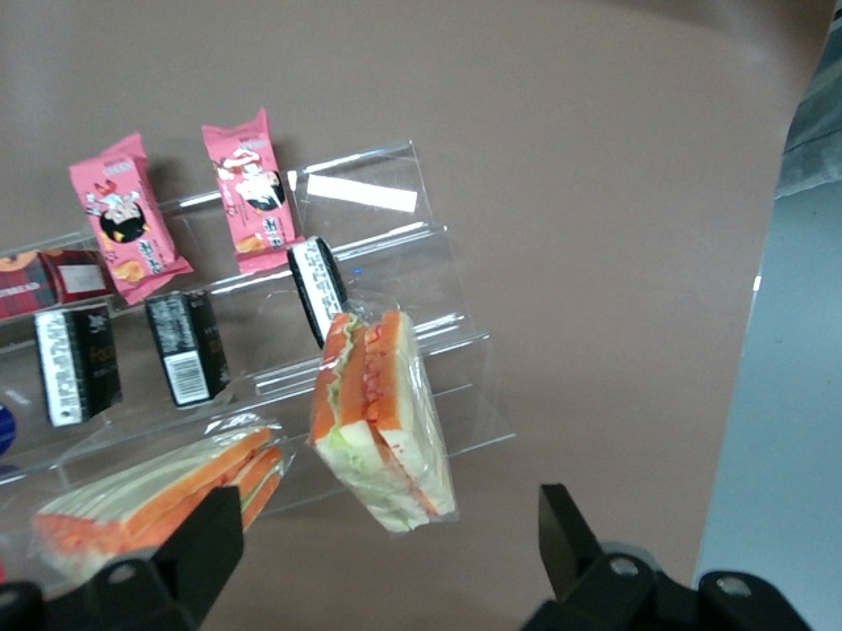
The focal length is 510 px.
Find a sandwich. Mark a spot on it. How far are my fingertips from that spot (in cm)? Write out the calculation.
Where the fingertips would meet: pixel (394, 490), depth ~ 15.5 cm
Sandwich: pixel (380, 413), depth ~ 23.3 cm
Ahead = object depth - fingertip depth = 23.3 - 15.5 = 7.8 cm
Right of the fingertips ~ -1.1 cm
Down from the fingertips ~ -0.9 cm
Total distance = sqrt(ahead**2 + right**2 + down**2) = sqrt(7.8**2 + (-1.1)**2 + (-0.9)**2) = 7.9 cm
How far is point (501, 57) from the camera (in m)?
0.47
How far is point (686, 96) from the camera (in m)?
0.50
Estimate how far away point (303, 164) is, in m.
0.46
